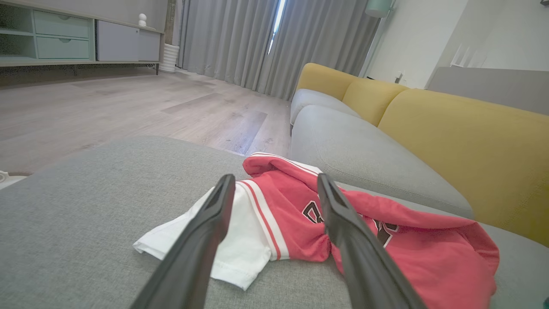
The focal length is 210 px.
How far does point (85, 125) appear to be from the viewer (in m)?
1.070

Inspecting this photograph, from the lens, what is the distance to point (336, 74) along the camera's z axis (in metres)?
2.630

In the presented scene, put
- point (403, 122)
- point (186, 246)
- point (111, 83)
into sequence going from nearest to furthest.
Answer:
point (186, 246) → point (403, 122) → point (111, 83)

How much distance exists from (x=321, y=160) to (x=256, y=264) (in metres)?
0.505

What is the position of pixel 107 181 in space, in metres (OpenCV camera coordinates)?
(-0.211, 0.022, 0.257)

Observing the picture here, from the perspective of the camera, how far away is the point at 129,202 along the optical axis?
0.766 ft

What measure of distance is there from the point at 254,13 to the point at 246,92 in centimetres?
120.1

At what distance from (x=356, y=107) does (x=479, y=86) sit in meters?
1.004

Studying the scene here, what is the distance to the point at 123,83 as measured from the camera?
1889mm

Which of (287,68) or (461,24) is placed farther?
(287,68)

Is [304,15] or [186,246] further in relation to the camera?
[304,15]

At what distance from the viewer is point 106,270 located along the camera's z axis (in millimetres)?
164

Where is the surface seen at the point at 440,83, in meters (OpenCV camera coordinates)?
(1.225, -0.604, 1.515)

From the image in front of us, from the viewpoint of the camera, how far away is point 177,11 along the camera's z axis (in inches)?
118.36

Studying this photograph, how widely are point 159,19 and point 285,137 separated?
8.268ft

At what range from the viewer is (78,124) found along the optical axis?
3.467 feet

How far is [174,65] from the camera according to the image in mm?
2868

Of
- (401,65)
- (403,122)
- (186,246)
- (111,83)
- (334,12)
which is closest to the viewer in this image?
(186,246)

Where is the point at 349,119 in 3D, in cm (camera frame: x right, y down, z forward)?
(44.0, -26.3, 124.4)

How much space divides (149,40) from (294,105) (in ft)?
5.672

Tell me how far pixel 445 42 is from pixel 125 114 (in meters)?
2.367

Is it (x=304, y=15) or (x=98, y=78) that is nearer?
(x=98, y=78)

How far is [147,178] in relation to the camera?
0.923ft
